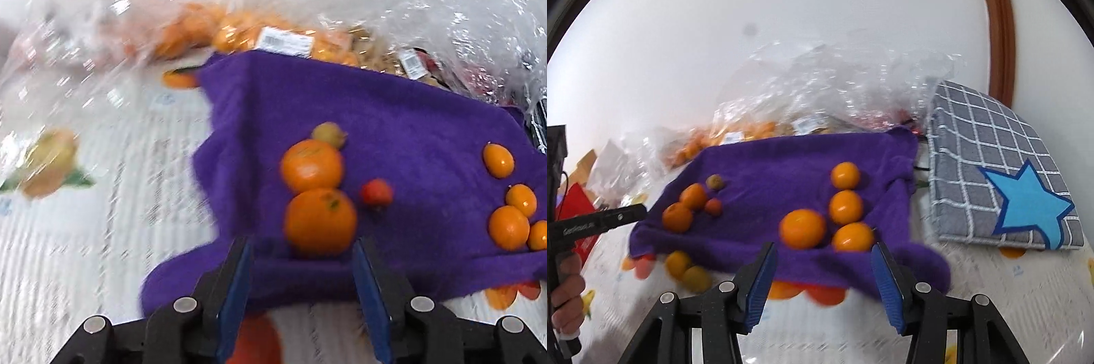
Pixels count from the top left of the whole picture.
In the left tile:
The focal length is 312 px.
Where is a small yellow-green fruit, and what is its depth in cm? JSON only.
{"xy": [329, 133], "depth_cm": 23.7}
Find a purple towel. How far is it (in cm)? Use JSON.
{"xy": [410, 139], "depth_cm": 29.0}
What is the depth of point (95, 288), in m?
0.140
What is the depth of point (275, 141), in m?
0.244
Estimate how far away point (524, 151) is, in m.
0.297
